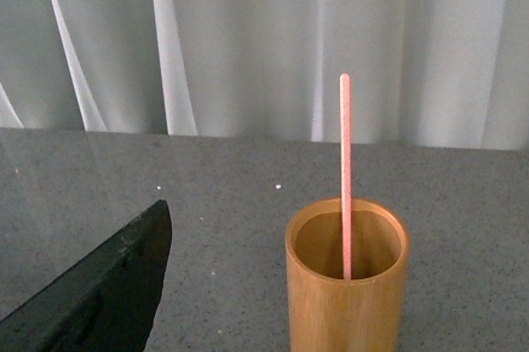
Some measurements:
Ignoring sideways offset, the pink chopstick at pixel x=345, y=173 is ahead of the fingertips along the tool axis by 0.197m.
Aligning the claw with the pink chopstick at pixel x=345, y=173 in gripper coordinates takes 0.009m to the right and 0.143m down.
